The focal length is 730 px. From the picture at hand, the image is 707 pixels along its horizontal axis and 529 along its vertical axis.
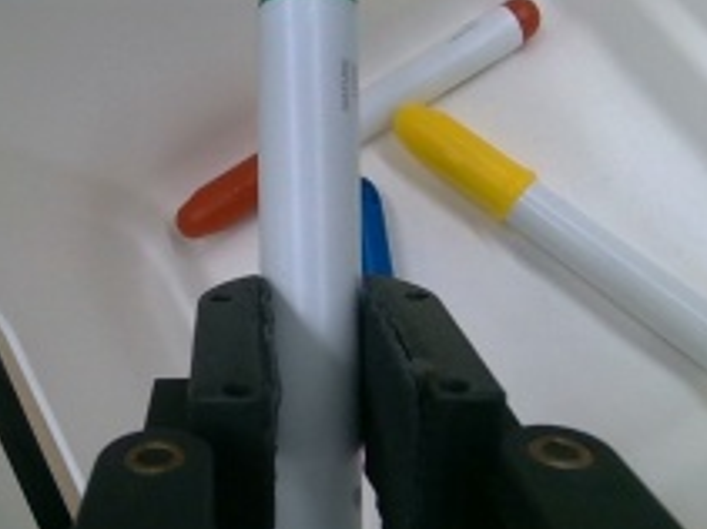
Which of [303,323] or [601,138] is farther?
[601,138]

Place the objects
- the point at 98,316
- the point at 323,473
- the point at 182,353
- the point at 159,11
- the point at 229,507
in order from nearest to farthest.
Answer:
the point at 229,507 < the point at 323,473 < the point at 159,11 < the point at 98,316 < the point at 182,353

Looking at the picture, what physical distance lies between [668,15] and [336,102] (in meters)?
0.182

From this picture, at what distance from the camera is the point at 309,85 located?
0.101 m

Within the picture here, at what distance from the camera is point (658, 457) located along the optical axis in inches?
8.39

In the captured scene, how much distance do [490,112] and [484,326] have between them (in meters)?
0.071

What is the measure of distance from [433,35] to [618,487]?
199mm

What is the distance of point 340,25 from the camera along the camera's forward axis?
105 mm

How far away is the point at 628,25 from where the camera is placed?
9.71 inches

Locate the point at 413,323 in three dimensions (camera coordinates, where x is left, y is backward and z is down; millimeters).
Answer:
(-7, -88, 7)

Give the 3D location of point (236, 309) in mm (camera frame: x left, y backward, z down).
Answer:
(15, -90, 6)

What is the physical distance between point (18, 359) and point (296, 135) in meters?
0.091

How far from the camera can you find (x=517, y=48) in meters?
0.243

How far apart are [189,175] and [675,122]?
0.151 metres

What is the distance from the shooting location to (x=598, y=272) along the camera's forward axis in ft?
0.721

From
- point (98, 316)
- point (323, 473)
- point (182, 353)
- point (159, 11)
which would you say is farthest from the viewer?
point (182, 353)

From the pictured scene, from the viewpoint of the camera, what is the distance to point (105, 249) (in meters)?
0.219

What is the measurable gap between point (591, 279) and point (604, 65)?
7.3 cm

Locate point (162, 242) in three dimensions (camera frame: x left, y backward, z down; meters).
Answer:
(0.063, -0.235, -0.007)

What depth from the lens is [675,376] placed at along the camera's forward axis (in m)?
0.218

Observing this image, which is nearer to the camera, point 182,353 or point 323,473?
point 323,473

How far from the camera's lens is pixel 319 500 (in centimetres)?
9.2

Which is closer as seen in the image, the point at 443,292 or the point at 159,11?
the point at 159,11
